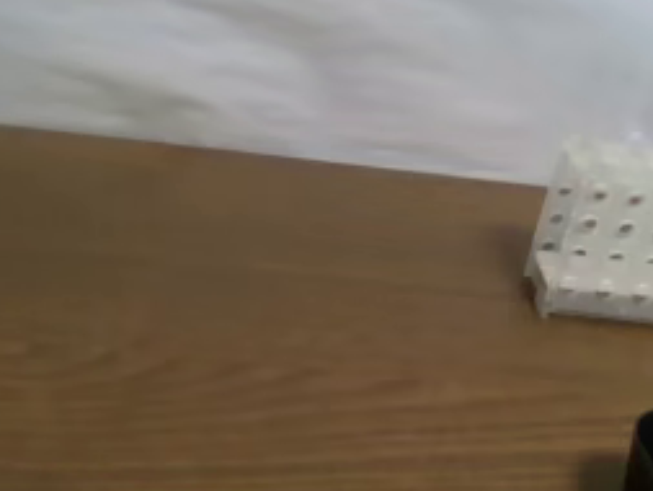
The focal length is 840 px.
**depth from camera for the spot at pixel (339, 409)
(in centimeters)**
38.8 cm.

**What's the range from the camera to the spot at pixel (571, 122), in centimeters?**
63.1 cm.

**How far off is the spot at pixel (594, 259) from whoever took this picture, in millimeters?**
470 mm.

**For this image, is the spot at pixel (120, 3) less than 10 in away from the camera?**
No.

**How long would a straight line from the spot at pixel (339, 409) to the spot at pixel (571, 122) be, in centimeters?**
34.5 cm.

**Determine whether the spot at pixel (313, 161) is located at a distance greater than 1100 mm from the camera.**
No.

